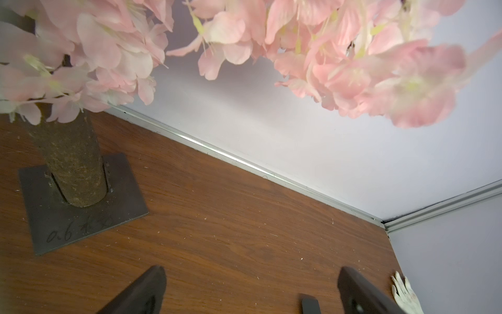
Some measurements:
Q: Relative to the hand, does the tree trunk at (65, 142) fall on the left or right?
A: left
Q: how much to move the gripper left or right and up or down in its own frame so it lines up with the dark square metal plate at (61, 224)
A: left by 11.4 in and down by 4.2 in
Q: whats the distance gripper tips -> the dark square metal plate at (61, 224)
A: 13.3 in
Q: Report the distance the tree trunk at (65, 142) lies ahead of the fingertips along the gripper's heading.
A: 4.4 in
